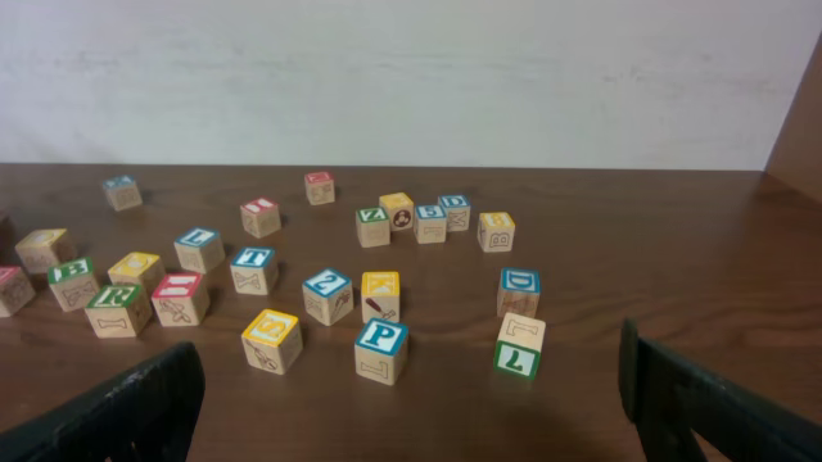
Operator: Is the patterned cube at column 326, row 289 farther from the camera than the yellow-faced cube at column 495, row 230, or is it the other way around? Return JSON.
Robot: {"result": "yellow-faced cube"}
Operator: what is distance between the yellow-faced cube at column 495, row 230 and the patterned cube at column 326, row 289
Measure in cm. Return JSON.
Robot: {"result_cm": 19}
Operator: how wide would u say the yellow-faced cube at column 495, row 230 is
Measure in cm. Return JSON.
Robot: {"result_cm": 4}
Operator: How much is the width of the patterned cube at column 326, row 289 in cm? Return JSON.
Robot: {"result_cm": 4}
